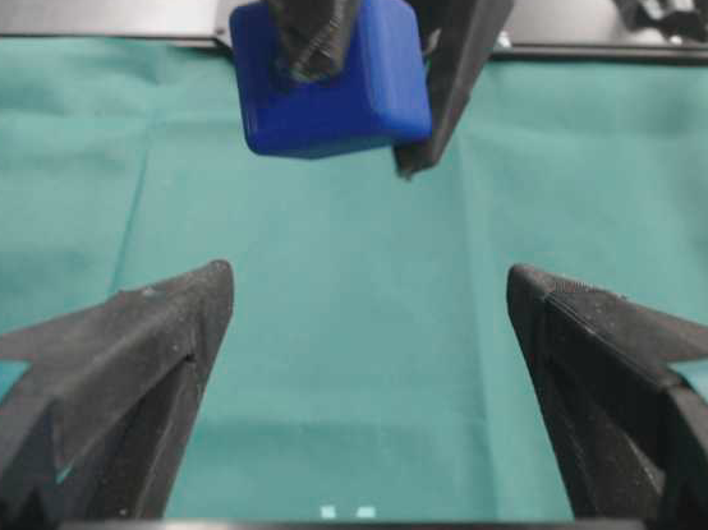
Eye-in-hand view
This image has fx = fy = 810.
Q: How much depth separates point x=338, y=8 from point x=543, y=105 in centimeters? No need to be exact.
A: 49
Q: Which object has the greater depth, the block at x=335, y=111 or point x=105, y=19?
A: point x=105, y=19
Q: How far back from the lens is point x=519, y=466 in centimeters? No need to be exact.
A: 46
